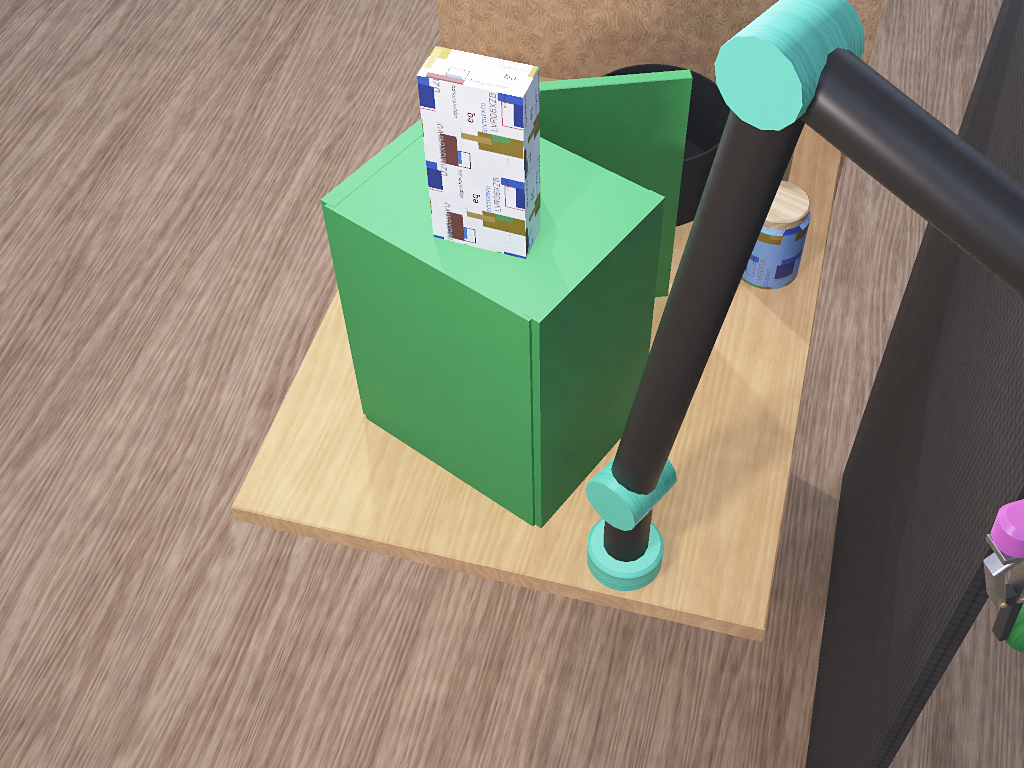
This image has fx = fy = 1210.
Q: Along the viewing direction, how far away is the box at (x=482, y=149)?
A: Roughly 1.0 m.
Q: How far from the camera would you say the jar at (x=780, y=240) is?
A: Roughly 1.4 m.
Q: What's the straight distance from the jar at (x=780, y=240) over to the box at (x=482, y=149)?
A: Roughly 0.6 m.
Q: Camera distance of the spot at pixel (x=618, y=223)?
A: Roughly 1.1 m.
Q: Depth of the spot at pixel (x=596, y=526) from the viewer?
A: Roughly 1.3 m.
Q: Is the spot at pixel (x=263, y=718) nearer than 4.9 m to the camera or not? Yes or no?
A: Yes.
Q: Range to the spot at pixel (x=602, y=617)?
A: Roughly 2.2 m.
